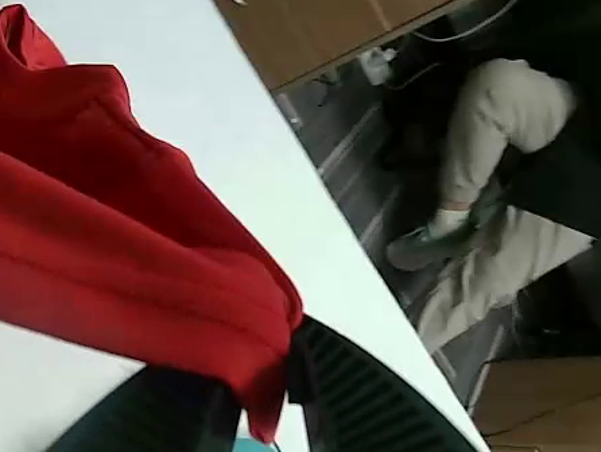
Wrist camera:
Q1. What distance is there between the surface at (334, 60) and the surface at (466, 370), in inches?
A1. About 39.5 in.

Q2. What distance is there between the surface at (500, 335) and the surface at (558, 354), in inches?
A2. About 7.0 in.

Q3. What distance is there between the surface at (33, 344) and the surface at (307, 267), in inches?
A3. About 8.3 in.

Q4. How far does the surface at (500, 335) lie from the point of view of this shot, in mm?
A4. The depth is 1943 mm.

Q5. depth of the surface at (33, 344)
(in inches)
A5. It's about 12.8 in away.

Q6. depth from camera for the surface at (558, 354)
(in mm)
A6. Looks like 1877 mm.

